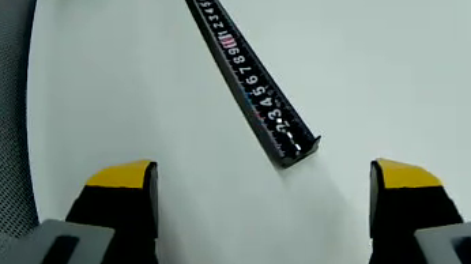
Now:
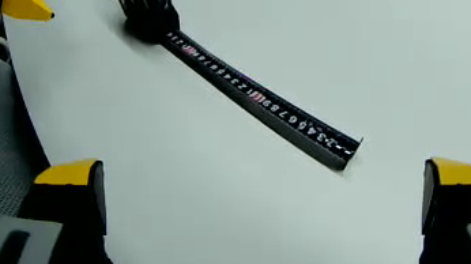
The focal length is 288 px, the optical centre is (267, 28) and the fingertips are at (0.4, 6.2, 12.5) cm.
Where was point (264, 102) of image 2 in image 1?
[231, 50]
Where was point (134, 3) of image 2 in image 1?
out of view
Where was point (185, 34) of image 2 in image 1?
out of view
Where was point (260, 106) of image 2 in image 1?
[223, 54]
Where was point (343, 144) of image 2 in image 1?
[296, 134]
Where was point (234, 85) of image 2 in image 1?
[210, 21]
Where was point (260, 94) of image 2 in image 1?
[233, 39]
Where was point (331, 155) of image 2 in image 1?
[274, 143]
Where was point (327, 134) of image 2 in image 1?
[283, 112]
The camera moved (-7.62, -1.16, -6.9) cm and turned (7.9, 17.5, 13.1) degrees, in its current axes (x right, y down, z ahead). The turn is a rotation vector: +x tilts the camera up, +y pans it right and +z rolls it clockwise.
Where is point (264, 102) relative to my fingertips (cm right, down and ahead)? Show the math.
Match in image 1: (231, 50)
Lens distortion: small
Without the rotation = (231, 50) rotated by (-7.9, -17.5, -13.1) degrees = (145, 114)
Parallax in x = 145 − 264 = -119 px
Pixels from centre = 145 − 267 = -122 px
Depth = (focal length × move right − pixels from centre × move ahead) ÷ parallax = (288 × (-7.62) − (-122) × (-6.9)) ÷ (-119) = (-2194.56 − 841.8) ÷ (-119) = -3036.36 ÷ (-119) = 25.5 cm
Right of the camera ≈ -0.2 cm
Down from the camera ≈ 6.7 cm
Offset = (right, down, depth) − fingertips = (-0.2, 6.7, 25.5) − (0.4, 6.2, 12.5) = (-0.6, 0.5, 13.0) cm
Between the fingers? no
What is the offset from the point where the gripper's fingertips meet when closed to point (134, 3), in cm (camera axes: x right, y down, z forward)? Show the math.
Match in image 1: out of view, so can't triangulate
Depth by eye ≈ 30.8 cm
Right of the camera ≈ -15.4 cm
Down from the camera ≈ -2.9 cm
Offset = (right, down, depth) − fingertips = (-15.4, -2.9, 30.8) − (0.4, 6.2, 12.5) = (-15.8, -9.1, 18.3) cm
Between the fingers? no
